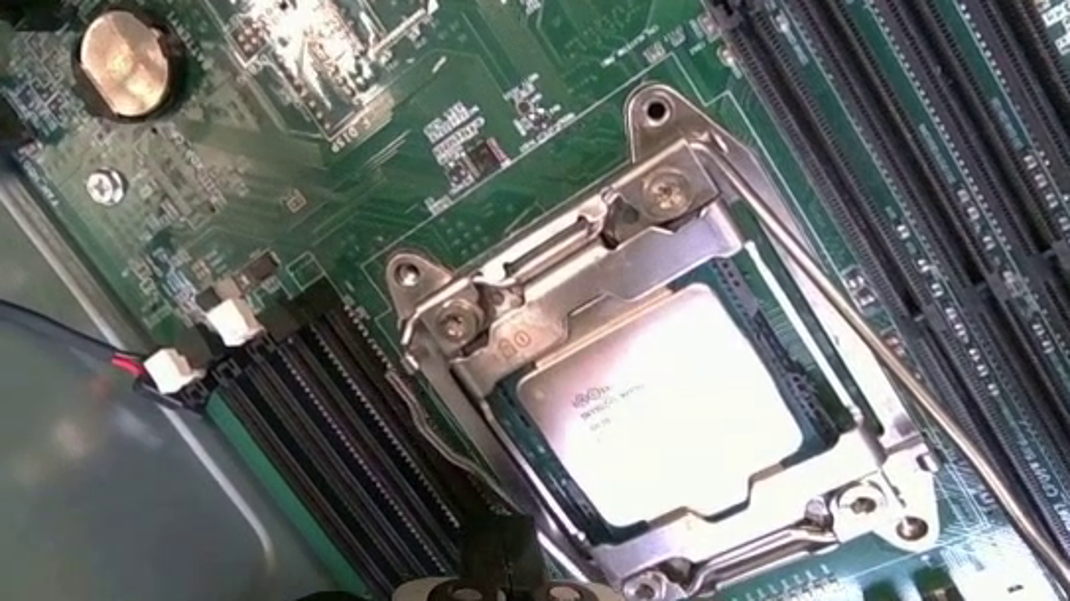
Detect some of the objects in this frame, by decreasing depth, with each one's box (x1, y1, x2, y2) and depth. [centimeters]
1. black RAM slot: [215, 286, 487, 597], 16.9 cm
2. silver screw: [85, 169, 128, 207], 16.8 cm
3. white plastic connector: [144, 349, 205, 396], 16.0 cm
4. silver screw: [394, 262, 422, 288], 16.0 cm
5. white plastic connector: [205, 296, 264, 347], 15.1 cm
6. silver screw: [644, 169, 692, 221], 13.5 cm

